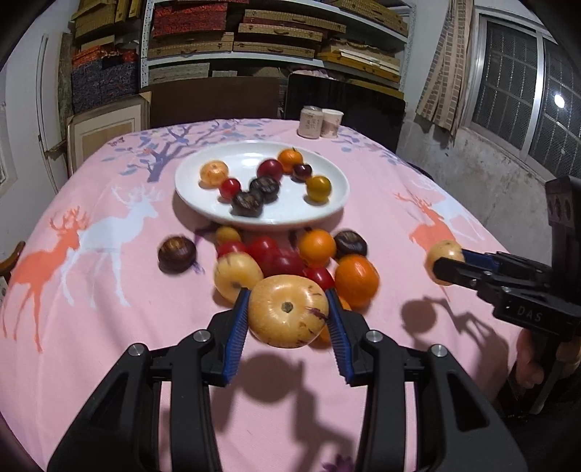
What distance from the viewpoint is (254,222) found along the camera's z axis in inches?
8.79

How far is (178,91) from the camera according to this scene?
3.348 ft

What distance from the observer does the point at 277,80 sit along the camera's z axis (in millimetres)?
1171

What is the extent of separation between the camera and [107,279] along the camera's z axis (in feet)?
0.54

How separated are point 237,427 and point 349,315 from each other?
0.371 ft

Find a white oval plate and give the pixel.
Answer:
(326, 210)

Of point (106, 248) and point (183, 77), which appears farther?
point (183, 77)

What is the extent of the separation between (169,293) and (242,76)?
4.631ft

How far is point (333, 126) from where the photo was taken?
596mm

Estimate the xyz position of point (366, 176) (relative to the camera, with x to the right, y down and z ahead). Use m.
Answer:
(0.166, -0.133, 0.437)

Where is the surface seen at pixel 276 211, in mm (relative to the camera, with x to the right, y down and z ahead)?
(-13, -36, 289)

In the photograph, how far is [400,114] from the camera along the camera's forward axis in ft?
4.74

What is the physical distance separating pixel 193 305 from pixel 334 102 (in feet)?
5.00

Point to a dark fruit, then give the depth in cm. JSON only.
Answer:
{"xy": [177, 253], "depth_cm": 20.0}

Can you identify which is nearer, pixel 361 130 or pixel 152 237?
pixel 152 237

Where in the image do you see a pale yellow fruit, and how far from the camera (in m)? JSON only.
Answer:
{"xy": [287, 315], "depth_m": 0.100}

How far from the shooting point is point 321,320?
0.10 meters

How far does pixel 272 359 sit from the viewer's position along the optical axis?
0.15 metres

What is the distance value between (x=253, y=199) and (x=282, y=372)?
0.19 meters

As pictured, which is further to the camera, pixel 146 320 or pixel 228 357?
pixel 146 320
